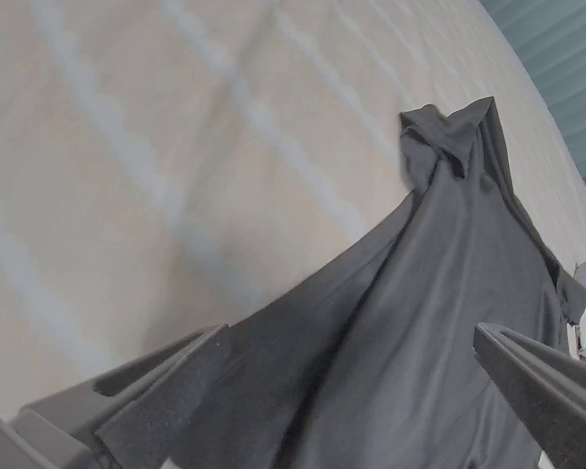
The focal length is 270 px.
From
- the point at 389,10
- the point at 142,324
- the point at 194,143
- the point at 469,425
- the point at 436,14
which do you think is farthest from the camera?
the point at 436,14

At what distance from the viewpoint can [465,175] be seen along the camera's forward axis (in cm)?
20.3

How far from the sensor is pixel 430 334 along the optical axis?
0.164 metres

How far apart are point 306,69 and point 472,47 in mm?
454

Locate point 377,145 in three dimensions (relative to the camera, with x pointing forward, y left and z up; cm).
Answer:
(18.2, -6.2, 6.6)

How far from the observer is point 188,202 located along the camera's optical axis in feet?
0.415

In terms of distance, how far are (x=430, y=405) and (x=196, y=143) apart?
0.225 metres

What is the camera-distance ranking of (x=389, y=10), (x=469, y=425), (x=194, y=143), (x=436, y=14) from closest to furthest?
(x=194, y=143) < (x=469, y=425) < (x=389, y=10) < (x=436, y=14)

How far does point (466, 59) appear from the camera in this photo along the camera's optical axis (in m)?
0.316

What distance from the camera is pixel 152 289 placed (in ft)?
0.375

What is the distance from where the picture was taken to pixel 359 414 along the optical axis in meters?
0.136

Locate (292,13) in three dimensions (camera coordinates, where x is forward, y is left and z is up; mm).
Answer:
(173, 8, 178)

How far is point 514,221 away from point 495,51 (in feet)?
1.843

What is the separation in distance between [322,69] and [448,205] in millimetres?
150

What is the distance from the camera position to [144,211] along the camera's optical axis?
118mm

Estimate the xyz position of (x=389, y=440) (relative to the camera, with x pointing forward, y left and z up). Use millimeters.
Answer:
(141, -55, -135)

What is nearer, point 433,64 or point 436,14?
point 433,64

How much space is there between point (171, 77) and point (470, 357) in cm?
29.2

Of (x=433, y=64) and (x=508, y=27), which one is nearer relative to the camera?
(x=433, y=64)

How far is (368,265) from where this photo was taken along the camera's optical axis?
0.156 m

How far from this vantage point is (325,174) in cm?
15.9

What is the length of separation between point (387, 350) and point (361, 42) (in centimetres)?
25.5

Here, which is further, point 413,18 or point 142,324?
point 413,18
